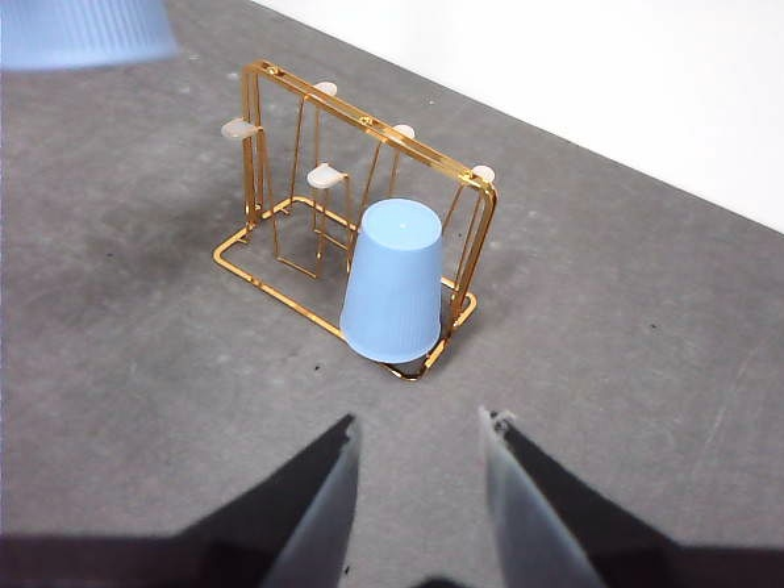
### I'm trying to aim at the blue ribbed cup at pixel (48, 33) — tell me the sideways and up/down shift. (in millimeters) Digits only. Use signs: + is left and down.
[+202, -98]

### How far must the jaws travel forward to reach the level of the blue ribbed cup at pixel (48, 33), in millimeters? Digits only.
231

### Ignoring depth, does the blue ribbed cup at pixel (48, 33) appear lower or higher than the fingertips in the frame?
higher

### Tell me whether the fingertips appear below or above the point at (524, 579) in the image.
above

